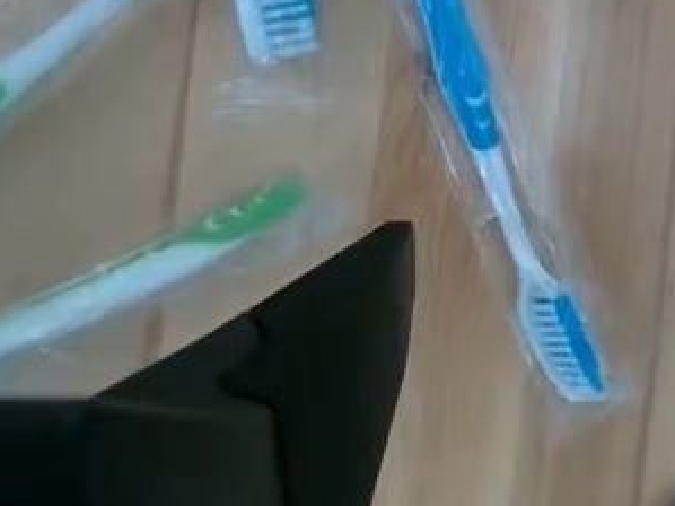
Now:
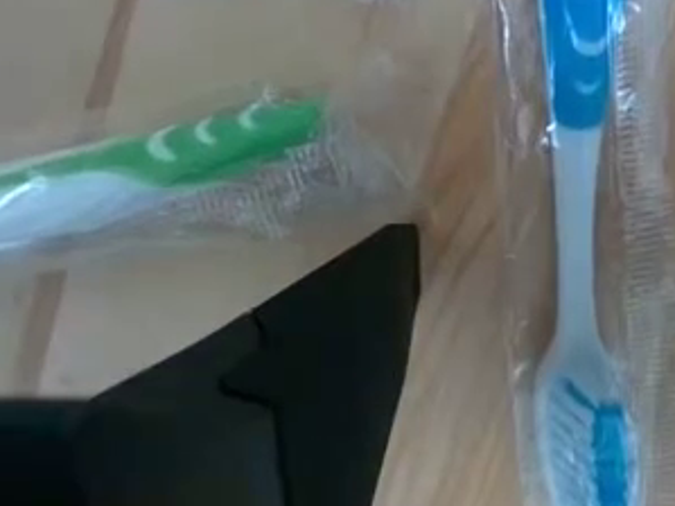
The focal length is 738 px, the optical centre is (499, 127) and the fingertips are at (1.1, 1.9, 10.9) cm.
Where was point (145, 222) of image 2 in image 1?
[210, 267]
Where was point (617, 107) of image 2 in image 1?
[504, 132]
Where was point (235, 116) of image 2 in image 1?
[253, 197]
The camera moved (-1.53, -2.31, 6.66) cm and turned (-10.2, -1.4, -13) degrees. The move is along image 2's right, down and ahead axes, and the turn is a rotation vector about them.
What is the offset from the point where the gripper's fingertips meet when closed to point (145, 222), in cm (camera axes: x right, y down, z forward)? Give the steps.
In image 1: (210, 267)
Lens distortion: small
Without the rotation = (210, 267) rotated by (10.2, 1.4, 13) degrees = (224, 70)
Parallax in y = 70 − 222 = -152 px
Pixels from centre = 70 − 127 = -57 px
Depth = (focal length × move down − pixels from centre × move ahead) / parallax = (738 × (-2.31) − (-57) × 6.66) / (-152) = (-1704.78 − (-379.62)) / (-152) = -1325.16 / (-152) = 8.7 cm
Right of the camera = (x − centre x) × depth / focal length = (145 − 499) × 8.7 / 738 = -4.2 cm
Down from the camera = (y − centre y) × depth / focal length = (222 − 127) × 8.7 / 738 = 1.1 cm
Offset = (right, down, depth) − fingertips = (-4.2, 1.1, 8.7) − (1.1, 1.9, 10.9) = (-5.3, -0.8, -2.2) cm
Is that point where the fingertips would close? no
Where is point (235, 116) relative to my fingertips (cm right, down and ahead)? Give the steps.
In image 1: (253, 197)
Lens distortion: small
Without the rotation = (253, 197) rotated by (10.2, 1.4, 13) degrees = (277, 11)
Parallax in y = 11 − 116 = -105 px
Pixels from centre = 11 − 127 = -116 px
Depth = (focal length × move down − pixels from centre × move ahead) / parallax = (738 × (-2.31) − (-116) × 6.66) / (-105) = (-1704.78 − (-772.56)) / (-105) = -932.22 / (-105) = 8.9 cm
Right of the camera = (x − centre x) × depth / focal length = (235 − 499) × 8.9 / 738 = -3.2 cm
Down from the camera = (y − centre y) × depth / focal length = (116 − 127) × 8.9 / 738 = -0.1 cm
Offset = (right, down, depth) − fingertips = (-3.2, -0.1, 8.9) − (1.1, 1.9, 10.9) = (-4.3, -2.0, -2.0) cm
Is that point where the fingertips would close? no
